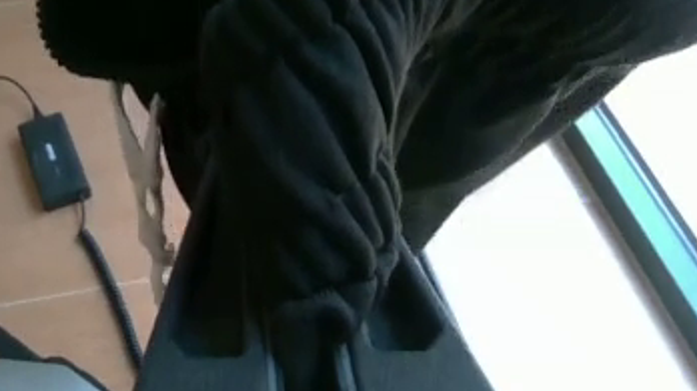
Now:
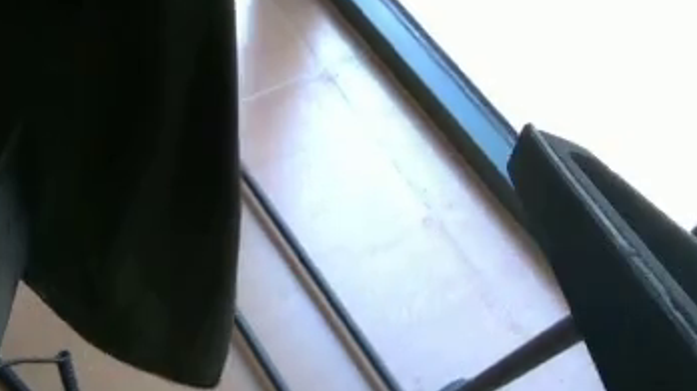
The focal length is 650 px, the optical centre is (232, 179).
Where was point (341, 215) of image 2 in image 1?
[542, 377]
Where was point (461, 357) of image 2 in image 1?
out of view
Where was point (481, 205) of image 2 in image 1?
out of view
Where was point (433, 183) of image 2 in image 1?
[650, 365]
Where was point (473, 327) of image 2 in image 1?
out of view
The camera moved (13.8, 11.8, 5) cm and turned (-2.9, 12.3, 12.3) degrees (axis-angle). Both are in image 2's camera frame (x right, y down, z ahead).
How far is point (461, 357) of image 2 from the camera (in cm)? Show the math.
Match in image 1: out of view, so can't triangulate
Depth by eye: about 102.6 cm
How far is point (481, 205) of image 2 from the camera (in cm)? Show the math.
Match in image 1: out of view, so can't triangulate
Depth by eye: about 117.3 cm
